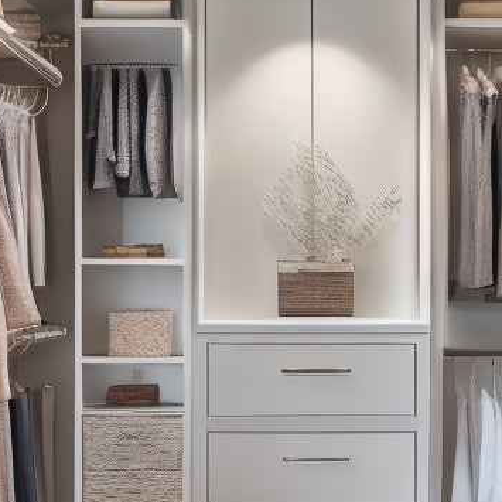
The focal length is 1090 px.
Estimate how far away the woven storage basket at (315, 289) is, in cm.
394.5
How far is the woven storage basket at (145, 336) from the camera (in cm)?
399.2
